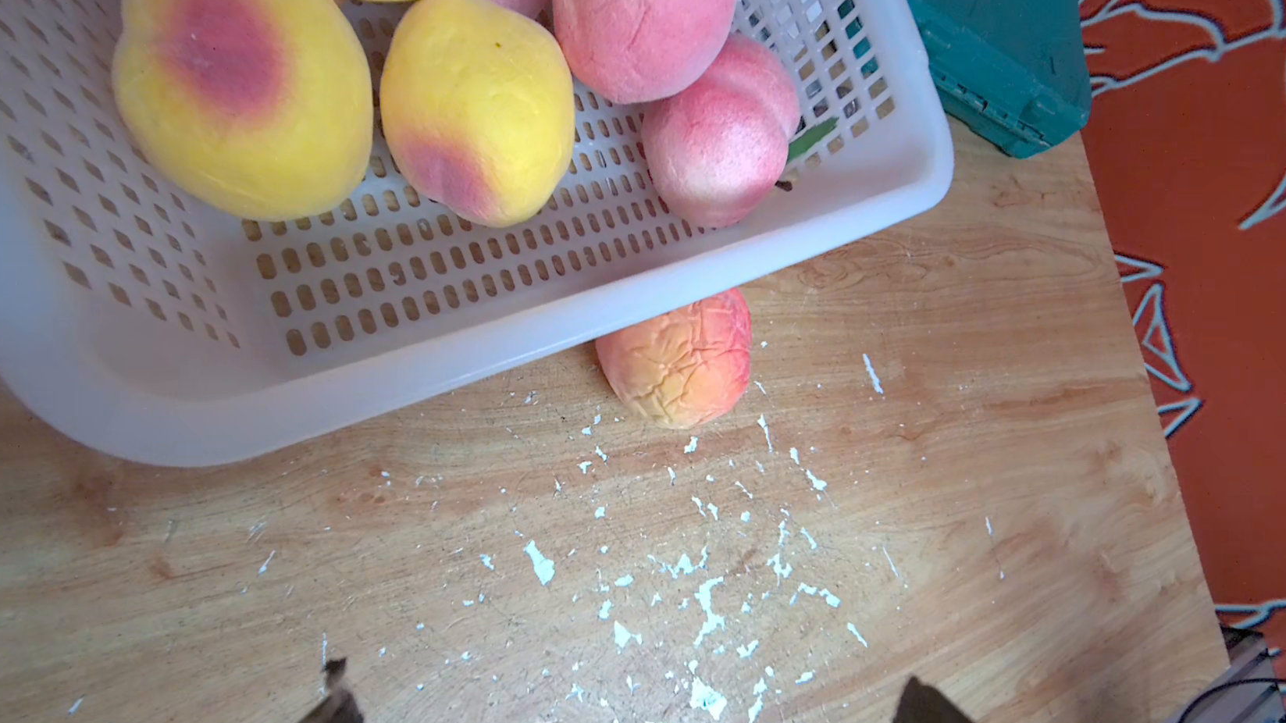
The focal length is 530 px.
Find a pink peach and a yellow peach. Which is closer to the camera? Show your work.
Pink peach: pixel (673, 361), depth ≈ 22.6 cm
Yellow peach: pixel (240, 65), depth ≈ 15.9 cm
Comparison: 15.9 < 22.6
Closer: yellow peach
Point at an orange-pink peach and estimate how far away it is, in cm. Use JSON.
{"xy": [720, 133], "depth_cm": 24.3}
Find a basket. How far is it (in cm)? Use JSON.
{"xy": [194, 335], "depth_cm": 16.2}
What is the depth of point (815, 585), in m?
0.31
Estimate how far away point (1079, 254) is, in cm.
49.7
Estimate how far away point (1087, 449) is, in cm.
44.8
